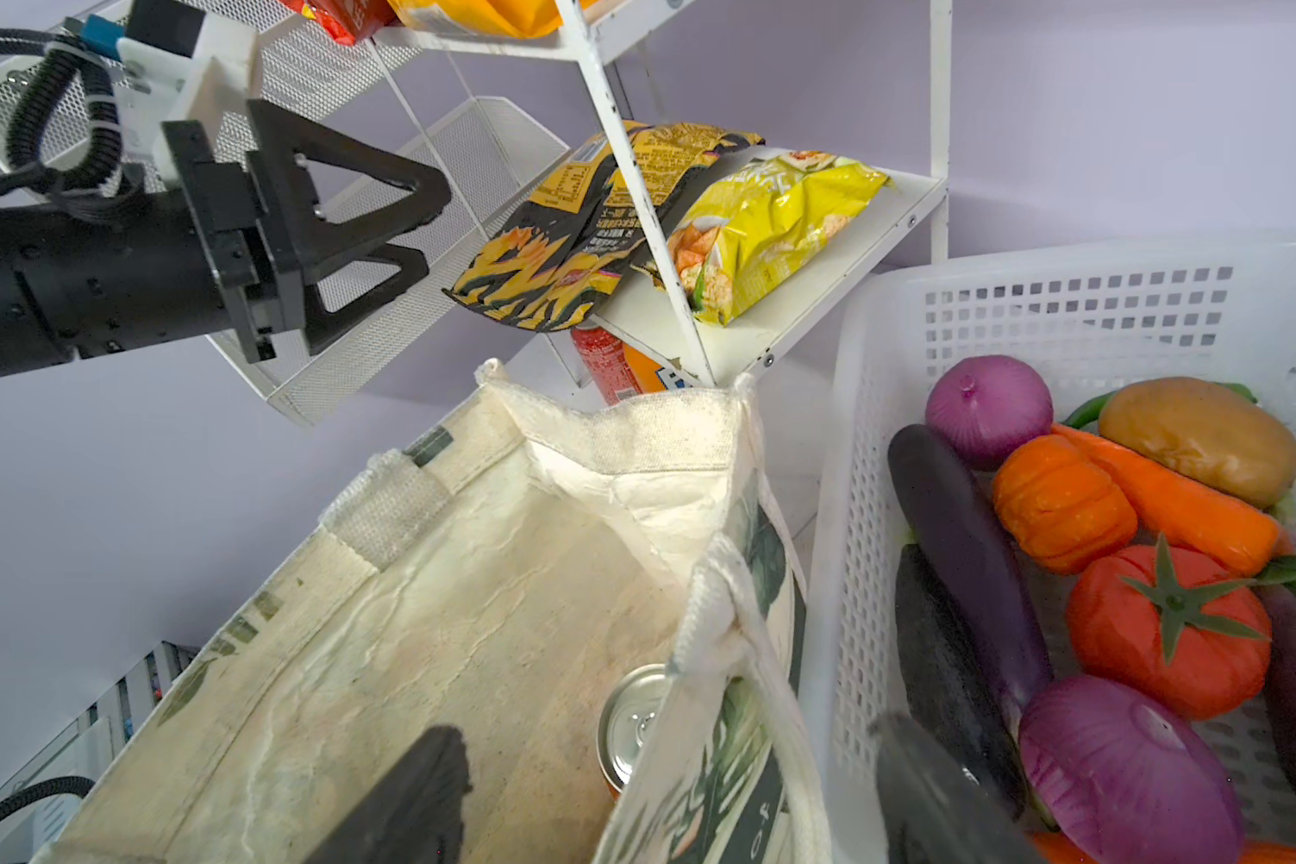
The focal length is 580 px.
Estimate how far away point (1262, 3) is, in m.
0.309
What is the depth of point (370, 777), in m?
0.244
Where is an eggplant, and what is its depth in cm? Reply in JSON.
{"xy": [939, 492], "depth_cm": 34.4}
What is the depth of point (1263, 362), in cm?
34.1
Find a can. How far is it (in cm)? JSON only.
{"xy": [640, 694], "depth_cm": 27.6}
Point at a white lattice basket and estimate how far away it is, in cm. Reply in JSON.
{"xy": [1295, 316], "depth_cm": 32.2}
